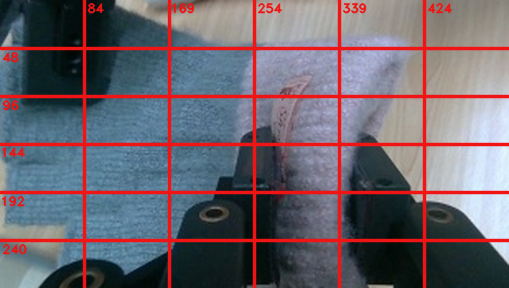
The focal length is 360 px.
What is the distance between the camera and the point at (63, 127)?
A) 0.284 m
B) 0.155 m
B
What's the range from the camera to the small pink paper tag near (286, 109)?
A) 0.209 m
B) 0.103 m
B
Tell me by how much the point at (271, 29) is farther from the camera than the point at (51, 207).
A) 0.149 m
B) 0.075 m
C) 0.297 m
A
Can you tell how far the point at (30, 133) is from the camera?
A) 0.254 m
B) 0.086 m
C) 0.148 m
C
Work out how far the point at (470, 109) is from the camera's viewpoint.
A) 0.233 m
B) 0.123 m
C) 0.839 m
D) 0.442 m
A
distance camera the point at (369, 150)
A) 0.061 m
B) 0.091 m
B
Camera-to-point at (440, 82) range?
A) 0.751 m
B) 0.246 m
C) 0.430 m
B
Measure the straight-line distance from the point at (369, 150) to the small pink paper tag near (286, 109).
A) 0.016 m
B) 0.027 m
B
